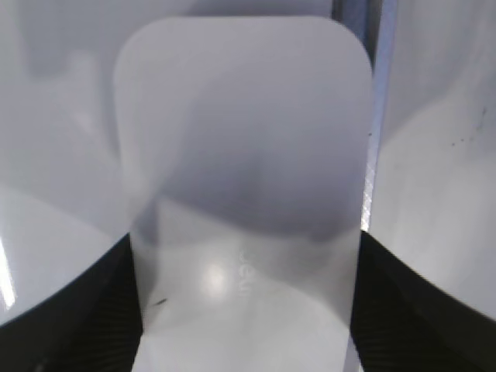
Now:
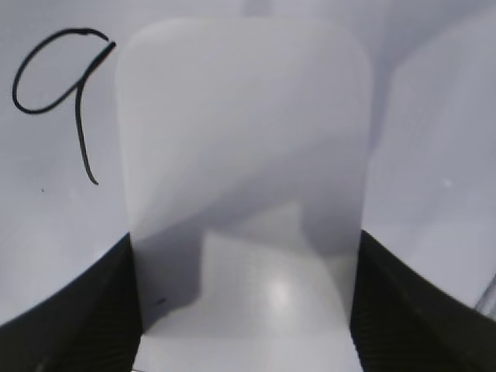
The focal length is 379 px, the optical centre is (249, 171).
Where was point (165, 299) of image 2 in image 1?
moved
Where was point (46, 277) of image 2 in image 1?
out of view
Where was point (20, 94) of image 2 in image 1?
out of view
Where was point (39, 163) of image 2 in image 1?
out of view
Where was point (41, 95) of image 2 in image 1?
out of view
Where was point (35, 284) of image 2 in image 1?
out of view
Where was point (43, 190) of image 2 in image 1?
out of view
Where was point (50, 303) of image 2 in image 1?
on the gripper
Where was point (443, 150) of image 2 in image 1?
out of view
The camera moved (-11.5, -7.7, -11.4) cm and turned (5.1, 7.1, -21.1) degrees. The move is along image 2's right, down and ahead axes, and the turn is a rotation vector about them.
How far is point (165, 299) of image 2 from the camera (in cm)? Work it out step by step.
Same point in image 1: it moved, so can't triangulate
Depth by eye ≈ 10.7 cm
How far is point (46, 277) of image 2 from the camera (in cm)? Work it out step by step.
Same point in image 1: out of view, so can't triangulate
Depth by eye ≈ 24.1 cm
